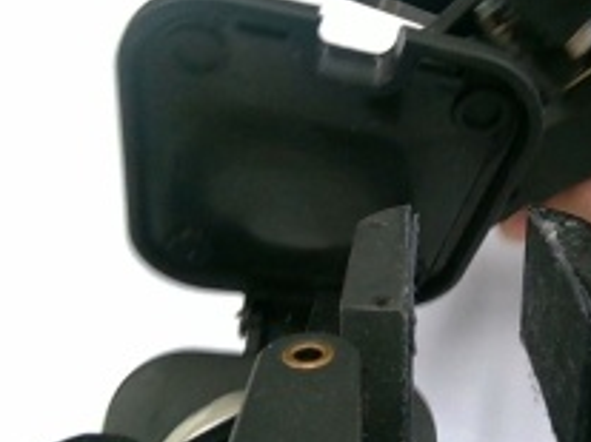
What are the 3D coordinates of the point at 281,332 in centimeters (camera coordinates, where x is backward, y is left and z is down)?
(-15.1, 0.3, 2.7)

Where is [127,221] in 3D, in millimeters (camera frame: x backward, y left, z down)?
(-117, 29, 0)

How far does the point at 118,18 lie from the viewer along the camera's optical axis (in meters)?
0.33

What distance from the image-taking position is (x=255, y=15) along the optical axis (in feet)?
0.31

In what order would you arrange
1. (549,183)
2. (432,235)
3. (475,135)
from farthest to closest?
(549,183) > (432,235) > (475,135)

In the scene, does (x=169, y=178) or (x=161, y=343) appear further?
(x=161, y=343)

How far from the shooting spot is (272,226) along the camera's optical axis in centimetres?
11.5

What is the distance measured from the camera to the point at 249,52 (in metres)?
0.10

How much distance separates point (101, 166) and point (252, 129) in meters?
0.19

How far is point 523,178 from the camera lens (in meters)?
0.16

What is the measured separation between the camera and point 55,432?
21.3 centimetres

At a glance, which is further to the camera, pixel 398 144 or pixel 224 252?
pixel 224 252

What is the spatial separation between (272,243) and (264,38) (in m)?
0.04

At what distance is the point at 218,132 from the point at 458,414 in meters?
0.17

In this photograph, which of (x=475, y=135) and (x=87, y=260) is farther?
(x=87, y=260)

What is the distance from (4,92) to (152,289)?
11.6 cm

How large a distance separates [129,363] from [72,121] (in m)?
0.12

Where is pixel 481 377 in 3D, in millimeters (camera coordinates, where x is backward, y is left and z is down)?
(-241, -75, 64)

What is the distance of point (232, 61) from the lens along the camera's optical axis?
0.10 meters

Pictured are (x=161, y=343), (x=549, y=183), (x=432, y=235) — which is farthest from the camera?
(x=161, y=343)

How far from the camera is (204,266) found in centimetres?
12.7

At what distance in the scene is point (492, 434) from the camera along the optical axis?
228 millimetres

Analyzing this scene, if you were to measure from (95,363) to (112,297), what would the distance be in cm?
2.6
